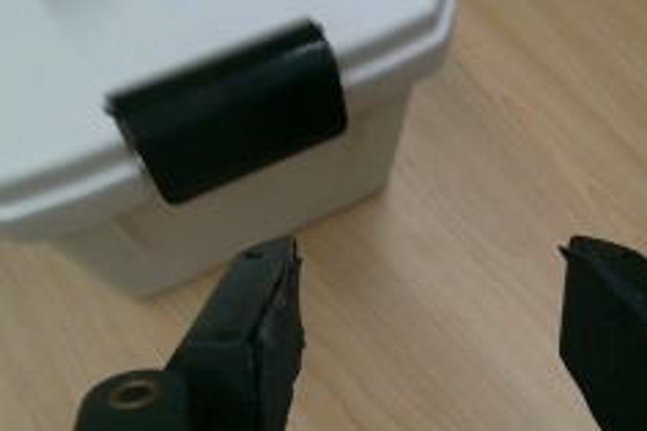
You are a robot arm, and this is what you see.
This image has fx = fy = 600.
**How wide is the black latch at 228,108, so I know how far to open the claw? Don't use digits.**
four centimetres

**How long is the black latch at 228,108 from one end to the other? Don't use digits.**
seven centimetres

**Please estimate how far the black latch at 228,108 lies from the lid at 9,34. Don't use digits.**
seven centimetres

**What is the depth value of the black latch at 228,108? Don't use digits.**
eighteen centimetres

